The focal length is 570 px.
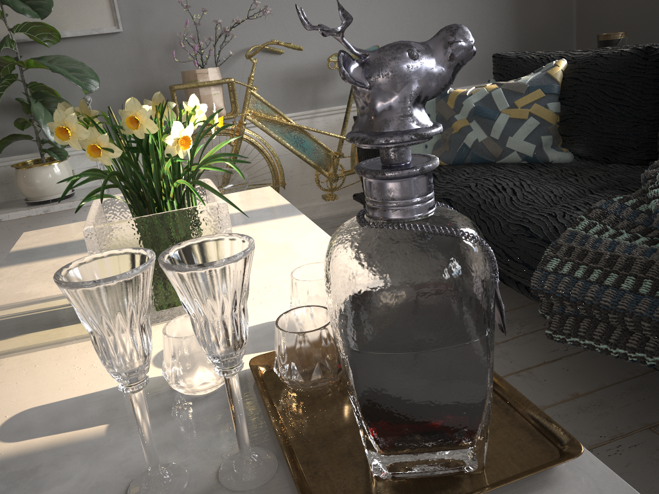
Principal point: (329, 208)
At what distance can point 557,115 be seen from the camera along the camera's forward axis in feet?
6.66

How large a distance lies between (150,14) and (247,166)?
0.87 meters

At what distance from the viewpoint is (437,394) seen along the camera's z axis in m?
0.46

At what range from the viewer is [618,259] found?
3.96ft

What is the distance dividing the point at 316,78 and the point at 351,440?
8.65 ft

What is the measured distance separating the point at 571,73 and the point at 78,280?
77.2 inches

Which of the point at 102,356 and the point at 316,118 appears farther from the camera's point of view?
the point at 316,118

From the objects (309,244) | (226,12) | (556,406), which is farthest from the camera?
(226,12)

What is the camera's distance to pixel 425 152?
235cm

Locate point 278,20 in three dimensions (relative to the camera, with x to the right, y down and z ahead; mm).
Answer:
(-258, -957, 2910)

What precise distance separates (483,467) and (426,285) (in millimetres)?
193

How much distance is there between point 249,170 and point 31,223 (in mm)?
1084

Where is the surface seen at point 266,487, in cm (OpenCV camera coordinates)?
(-6, 26, 52)

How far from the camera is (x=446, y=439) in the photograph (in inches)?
19.0

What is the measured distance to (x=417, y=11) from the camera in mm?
3131

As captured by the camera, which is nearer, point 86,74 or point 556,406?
point 556,406

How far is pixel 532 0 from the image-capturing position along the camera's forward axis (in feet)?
11.0

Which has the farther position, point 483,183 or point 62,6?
point 62,6

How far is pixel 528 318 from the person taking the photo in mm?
1799

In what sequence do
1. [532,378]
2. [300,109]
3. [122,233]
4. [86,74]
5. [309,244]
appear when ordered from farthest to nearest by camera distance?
[300,109], [86,74], [532,378], [309,244], [122,233]

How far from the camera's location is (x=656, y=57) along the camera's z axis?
177 centimetres

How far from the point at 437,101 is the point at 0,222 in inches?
82.6

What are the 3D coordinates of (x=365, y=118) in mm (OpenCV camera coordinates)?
(29, -72, 458)
